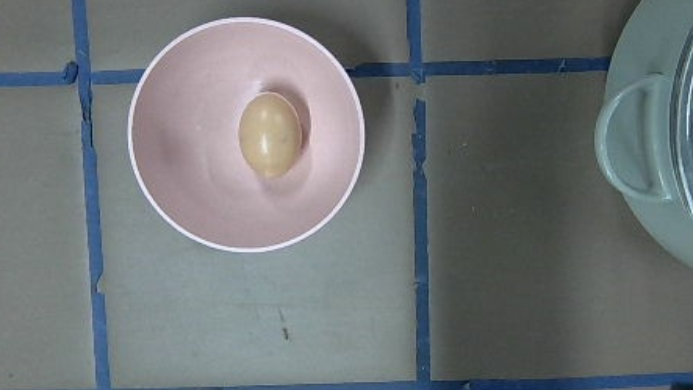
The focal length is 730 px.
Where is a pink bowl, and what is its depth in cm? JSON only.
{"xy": [196, 90], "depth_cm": 50.4}
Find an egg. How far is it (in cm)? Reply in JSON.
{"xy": [268, 121], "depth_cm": 48.8}
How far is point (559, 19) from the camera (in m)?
0.520
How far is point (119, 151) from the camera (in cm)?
52.7
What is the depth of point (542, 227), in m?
0.534
